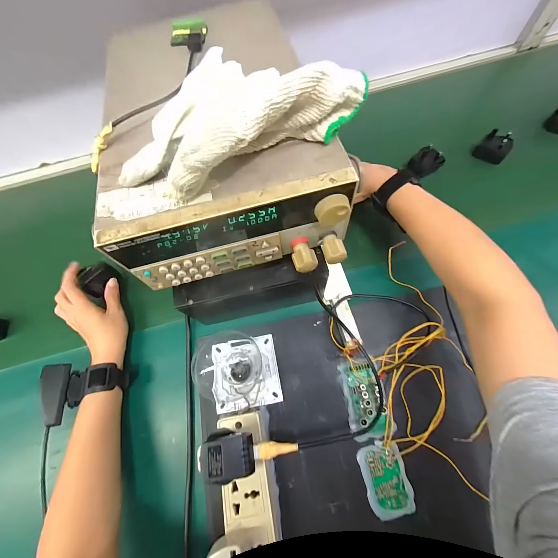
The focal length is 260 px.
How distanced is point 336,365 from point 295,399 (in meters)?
0.07

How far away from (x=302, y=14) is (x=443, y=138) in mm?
451

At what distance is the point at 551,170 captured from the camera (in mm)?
382

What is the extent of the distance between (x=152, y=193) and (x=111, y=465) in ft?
0.99

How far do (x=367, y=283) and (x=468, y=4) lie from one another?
622 millimetres

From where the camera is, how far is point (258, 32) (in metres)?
0.32

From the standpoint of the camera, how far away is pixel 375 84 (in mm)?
631

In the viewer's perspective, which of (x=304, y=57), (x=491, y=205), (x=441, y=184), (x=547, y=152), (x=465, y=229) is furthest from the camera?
(x=304, y=57)

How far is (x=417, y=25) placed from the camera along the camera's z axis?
557 millimetres

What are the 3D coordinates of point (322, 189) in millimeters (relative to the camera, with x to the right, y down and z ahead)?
(34, -72, 203)

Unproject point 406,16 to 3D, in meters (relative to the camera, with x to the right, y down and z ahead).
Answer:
(0.278, -0.572, 0.558)

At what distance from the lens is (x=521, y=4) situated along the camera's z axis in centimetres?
51.5

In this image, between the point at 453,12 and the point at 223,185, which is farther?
the point at 453,12

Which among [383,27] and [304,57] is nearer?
[383,27]

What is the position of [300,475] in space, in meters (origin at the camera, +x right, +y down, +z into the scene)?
(0.025, 0.233, 0.304)

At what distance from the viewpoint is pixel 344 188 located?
0.21 meters

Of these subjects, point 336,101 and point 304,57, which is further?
point 304,57

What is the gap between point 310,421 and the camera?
0.33 meters

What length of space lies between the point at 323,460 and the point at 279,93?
1.226 feet

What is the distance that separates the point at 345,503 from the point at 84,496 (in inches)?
10.86

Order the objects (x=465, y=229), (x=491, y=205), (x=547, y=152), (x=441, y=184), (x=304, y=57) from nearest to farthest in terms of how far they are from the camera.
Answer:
(x=465, y=229) → (x=547, y=152) → (x=491, y=205) → (x=441, y=184) → (x=304, y=57)

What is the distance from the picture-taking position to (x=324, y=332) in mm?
362

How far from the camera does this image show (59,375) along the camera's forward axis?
31.2cm
